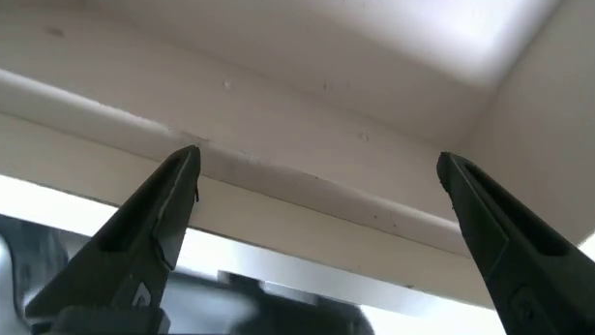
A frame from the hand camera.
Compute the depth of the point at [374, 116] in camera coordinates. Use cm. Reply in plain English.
It's about 27.0 centimetres away.

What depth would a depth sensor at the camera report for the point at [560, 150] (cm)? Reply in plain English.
About 18.7 centimetres from the camera.

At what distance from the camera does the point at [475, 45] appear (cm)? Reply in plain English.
I'd say 24.4 centimetres.

